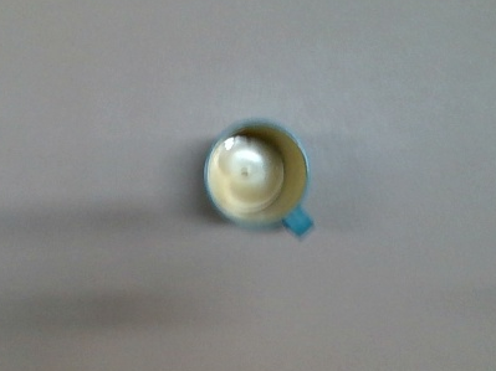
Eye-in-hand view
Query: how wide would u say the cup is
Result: 3.7 inches
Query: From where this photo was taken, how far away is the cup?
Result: 18.1 inches
